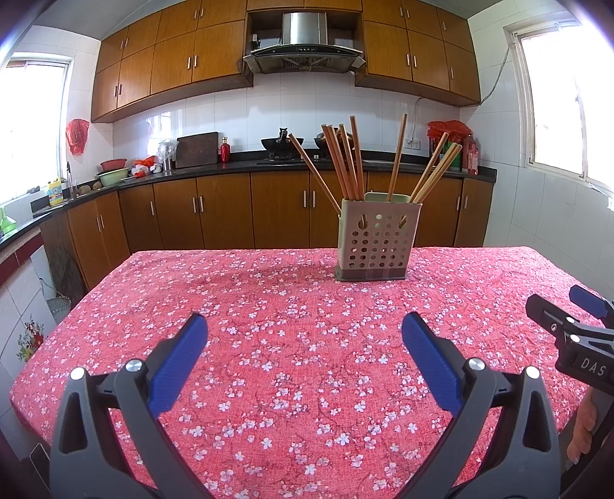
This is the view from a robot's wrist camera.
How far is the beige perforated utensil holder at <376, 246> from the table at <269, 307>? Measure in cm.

20.1 cm.

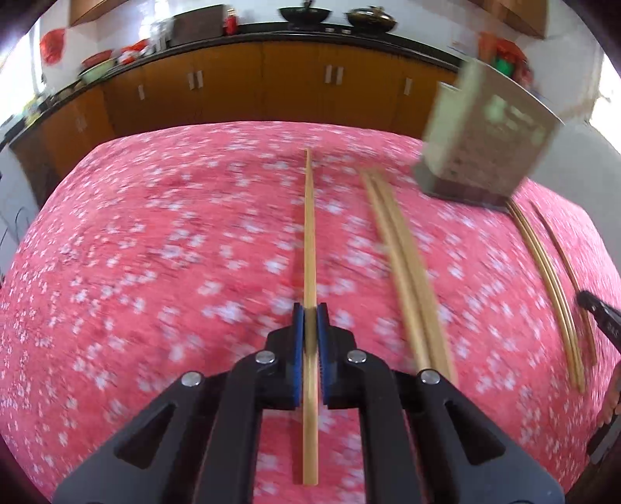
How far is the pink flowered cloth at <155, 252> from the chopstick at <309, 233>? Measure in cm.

11.3 cm.

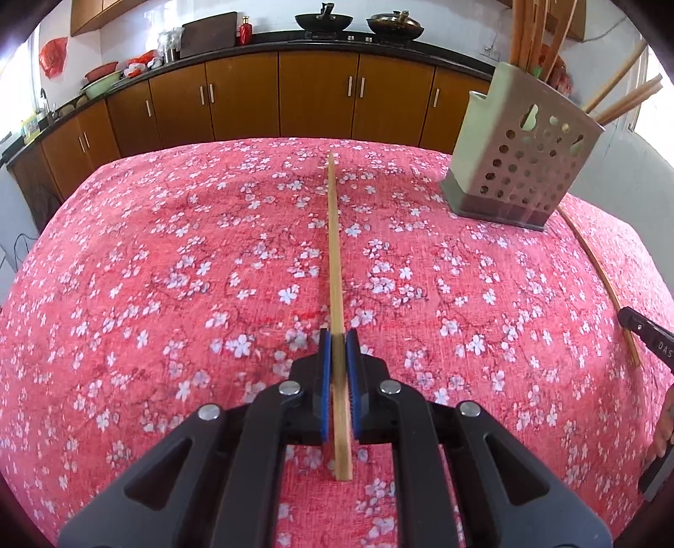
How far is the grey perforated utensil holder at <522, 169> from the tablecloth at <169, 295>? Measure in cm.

29.0 cm.

